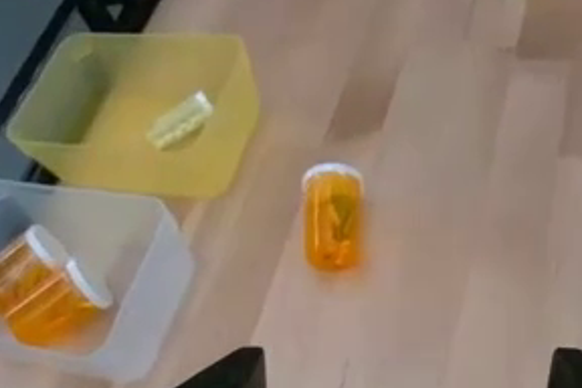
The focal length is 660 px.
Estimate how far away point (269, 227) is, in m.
0.514
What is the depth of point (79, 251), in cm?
54.0
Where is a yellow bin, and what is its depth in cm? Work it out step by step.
Position in the image: (122, 77)
Opposite edges: (15, 116), (257, 116)
Size in the image = 257 - 15 = 242 px
Physical size ≈ 20.4 cm
Distance from the camera = focal length * physical size / size in the image = 660 * 20.4 / 242 = 55.6 cm
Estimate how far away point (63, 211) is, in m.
0.525
